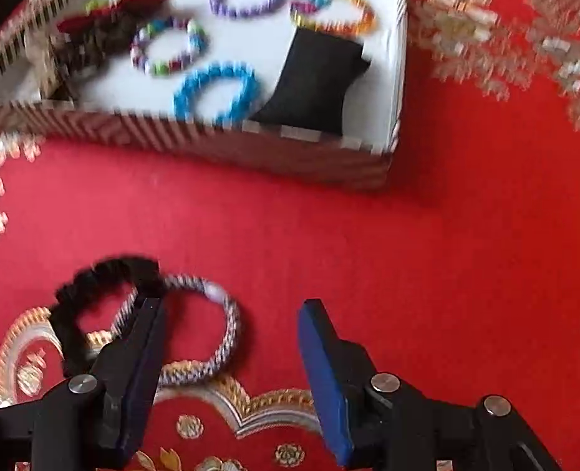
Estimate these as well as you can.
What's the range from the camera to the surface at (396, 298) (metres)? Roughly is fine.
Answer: Roughly 0.17 m
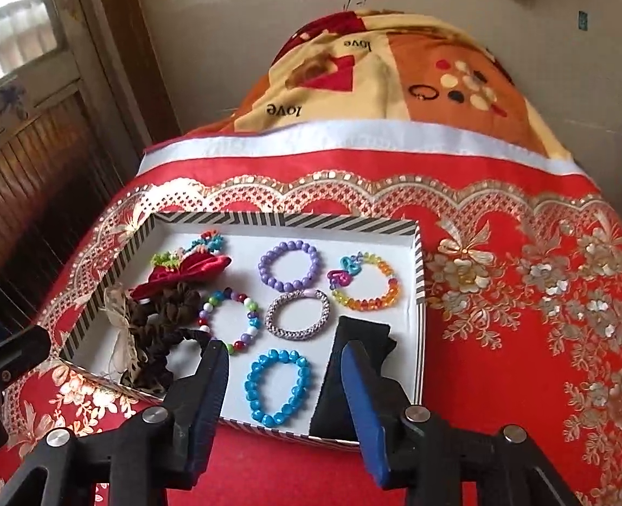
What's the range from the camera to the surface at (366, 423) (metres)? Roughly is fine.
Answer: Roughly 0.08 m
